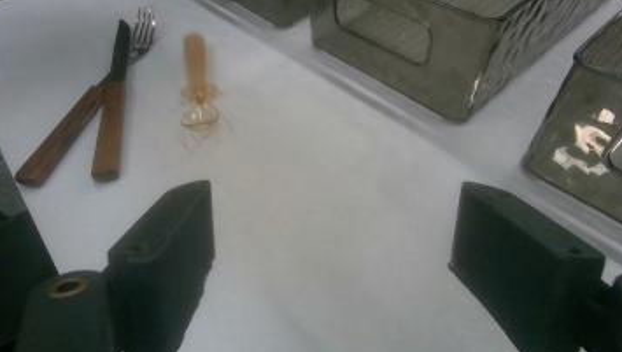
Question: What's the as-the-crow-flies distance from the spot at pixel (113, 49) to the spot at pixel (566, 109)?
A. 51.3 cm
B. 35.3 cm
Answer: B.

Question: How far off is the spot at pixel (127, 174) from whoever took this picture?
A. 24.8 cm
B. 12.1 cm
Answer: A.

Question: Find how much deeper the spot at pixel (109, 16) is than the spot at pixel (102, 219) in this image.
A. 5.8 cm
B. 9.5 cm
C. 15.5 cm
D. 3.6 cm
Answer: C.

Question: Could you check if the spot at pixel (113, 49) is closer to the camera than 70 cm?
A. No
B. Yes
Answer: B.

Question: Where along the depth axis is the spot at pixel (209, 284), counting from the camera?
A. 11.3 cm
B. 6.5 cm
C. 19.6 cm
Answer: C.

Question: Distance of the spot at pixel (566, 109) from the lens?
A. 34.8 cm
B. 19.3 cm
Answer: B.

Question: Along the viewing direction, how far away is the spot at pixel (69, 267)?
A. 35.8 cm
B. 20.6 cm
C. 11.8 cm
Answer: B.

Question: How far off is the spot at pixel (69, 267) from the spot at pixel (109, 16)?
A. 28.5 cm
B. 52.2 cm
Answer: A.

